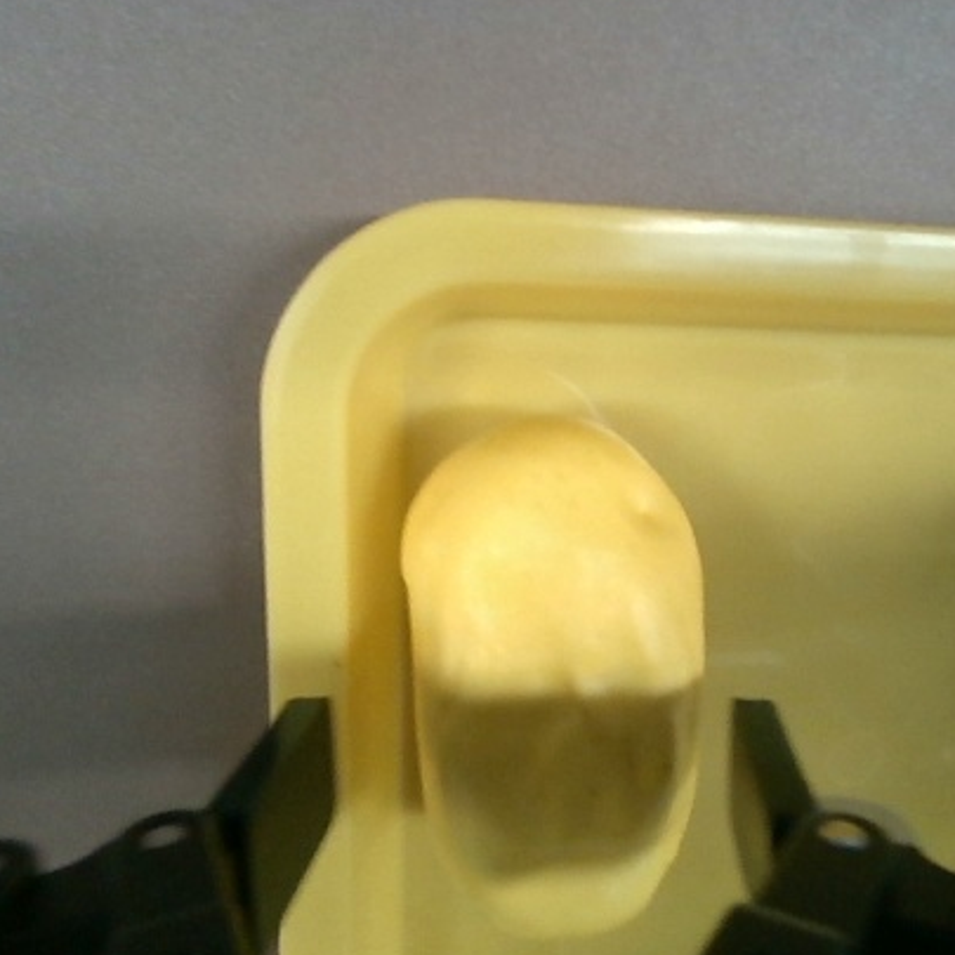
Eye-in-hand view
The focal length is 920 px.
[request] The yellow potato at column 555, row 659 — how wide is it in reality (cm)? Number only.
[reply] 4.9
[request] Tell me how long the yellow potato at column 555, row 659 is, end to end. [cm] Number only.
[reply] 9.0
